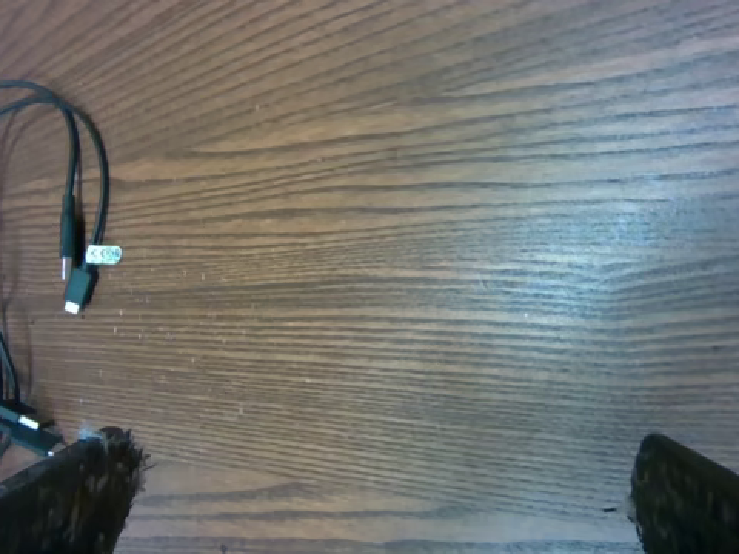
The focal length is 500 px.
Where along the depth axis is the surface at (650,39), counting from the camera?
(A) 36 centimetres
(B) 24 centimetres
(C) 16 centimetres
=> C
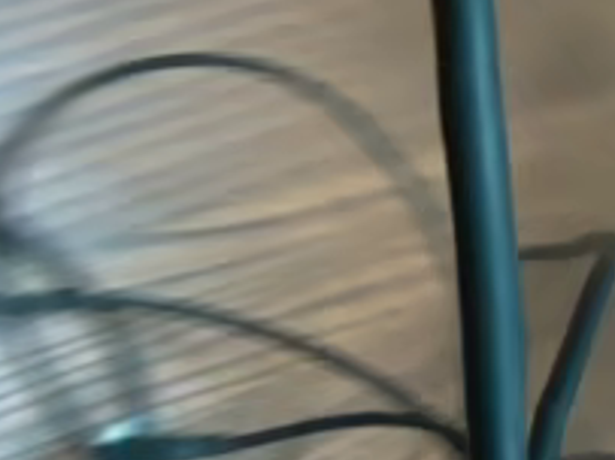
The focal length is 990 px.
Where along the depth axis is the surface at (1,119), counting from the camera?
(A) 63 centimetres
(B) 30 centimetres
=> B
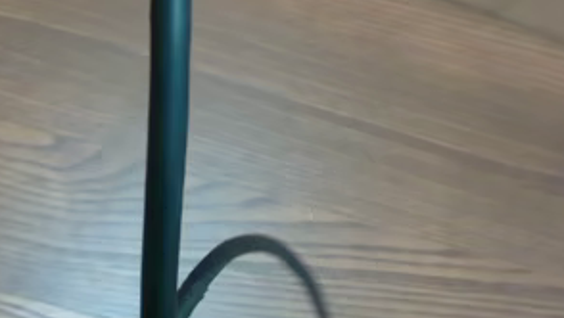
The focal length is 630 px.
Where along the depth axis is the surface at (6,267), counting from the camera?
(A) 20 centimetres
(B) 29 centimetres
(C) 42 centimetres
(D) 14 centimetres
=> C
